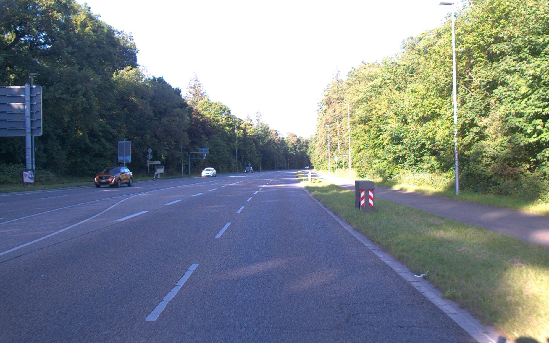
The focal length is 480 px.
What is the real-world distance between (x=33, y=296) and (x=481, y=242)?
7.99 m

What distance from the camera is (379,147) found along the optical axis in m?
42.0

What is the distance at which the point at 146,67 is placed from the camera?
63485mm

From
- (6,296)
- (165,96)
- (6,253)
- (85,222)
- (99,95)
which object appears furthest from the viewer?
(165,96)

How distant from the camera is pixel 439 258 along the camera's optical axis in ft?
25.2

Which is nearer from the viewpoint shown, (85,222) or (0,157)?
(85,222)

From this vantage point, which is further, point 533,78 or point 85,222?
point 533,78

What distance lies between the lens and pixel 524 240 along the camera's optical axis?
30.9 feet

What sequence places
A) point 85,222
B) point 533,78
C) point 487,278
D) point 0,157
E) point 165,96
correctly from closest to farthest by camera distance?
point 487,278 < point 85,222 < point 533,78 < point 0,157 < point 165,96

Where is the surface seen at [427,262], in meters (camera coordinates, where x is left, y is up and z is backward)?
(-2.40, -1.35, -7.45)

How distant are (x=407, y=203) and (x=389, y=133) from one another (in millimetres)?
16020

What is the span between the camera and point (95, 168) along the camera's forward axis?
5221 cm

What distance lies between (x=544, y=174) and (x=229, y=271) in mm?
14297

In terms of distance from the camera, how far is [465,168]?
2546 cm

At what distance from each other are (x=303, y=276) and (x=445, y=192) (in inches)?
704

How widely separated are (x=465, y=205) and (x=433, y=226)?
21.0ft

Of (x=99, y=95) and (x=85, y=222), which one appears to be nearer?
(x=85, y=222)

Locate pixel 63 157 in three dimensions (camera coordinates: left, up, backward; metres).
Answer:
(22.14, 1.39, -50.44)

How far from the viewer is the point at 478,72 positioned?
20704 millimetres

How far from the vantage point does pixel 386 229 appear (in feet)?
37.6

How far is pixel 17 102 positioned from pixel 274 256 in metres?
29.4

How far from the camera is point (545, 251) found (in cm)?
834

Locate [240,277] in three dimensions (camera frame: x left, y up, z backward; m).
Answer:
(0.49, -1.45, -6.85)
